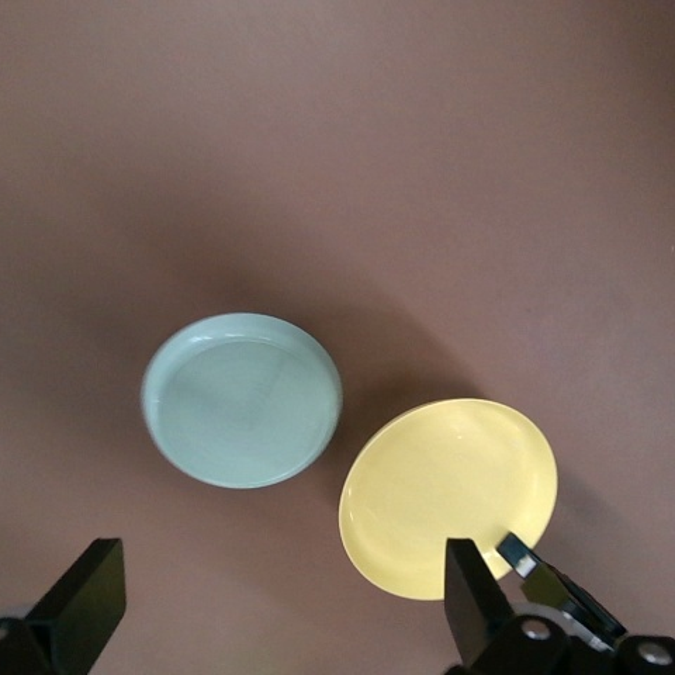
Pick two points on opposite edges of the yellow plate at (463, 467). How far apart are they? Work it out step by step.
Real size ≈ 20.8 cm
Opposite edges: (341, 533), (552, 460)
Apparent size = √((552 − 341)² + (533 − 460)²) = 223 px
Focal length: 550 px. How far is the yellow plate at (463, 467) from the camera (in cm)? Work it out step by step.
Depth = focal length × real size / apparent size = 550 × 20.8 / 223 = 51.3 cm
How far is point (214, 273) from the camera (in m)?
0.451
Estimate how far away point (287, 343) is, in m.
0.465
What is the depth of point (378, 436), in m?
0.480
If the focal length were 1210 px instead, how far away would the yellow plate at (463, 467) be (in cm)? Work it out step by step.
Depth = focal length × real size / apparent size = 1210 × 20.8 / 223 = 112.9 cm
